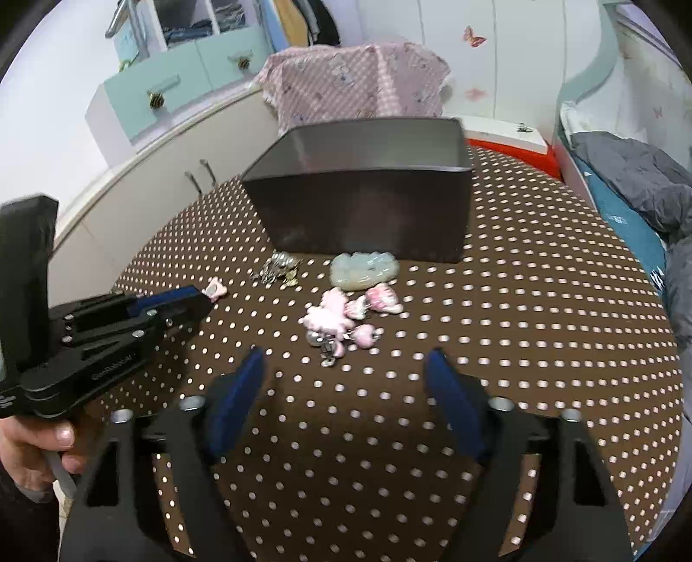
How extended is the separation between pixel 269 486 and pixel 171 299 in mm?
134

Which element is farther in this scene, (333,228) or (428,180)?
(333,228)

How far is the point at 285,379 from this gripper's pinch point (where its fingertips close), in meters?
0.038

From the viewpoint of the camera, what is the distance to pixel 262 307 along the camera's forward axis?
0.172 m

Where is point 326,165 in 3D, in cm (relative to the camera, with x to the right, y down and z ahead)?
(-1.0, -6.6, 14.3)

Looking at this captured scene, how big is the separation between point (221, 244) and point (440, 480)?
9.57 inches

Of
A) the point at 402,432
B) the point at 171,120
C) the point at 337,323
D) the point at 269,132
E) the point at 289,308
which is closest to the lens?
the point at 402,432

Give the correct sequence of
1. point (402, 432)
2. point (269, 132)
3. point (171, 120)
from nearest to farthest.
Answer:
point (402, 432), point (171, 120), point (269, 132)

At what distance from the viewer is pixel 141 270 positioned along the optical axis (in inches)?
9.27

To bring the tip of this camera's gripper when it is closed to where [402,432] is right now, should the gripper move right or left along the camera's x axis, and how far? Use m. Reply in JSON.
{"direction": "right", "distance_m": 0.026}

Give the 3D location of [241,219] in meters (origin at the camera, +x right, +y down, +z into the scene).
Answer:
(-0.103, -0.062, 0.247)

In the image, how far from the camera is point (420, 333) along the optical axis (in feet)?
0.461

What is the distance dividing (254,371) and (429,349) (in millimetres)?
88

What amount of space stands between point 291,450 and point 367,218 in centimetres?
13.4

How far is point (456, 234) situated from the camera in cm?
14.7

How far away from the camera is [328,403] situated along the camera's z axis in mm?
124

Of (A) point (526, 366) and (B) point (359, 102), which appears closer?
(A) point (526, 366)

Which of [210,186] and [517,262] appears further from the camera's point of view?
[210,186]

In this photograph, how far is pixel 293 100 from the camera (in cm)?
85.3

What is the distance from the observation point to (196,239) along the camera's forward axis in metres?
0.245

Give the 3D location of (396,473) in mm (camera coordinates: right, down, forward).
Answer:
(23, 86, 96)

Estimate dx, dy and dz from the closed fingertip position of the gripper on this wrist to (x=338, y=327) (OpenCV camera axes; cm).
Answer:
(-0.4, -1.4, 0.7)

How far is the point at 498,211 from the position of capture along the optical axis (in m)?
0.187

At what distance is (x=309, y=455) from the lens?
0.108 metres

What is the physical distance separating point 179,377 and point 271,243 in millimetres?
127

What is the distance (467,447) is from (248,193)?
17.8cm

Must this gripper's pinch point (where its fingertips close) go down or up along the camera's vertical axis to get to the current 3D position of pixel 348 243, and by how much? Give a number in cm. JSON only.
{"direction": "up", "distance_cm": 6.2}
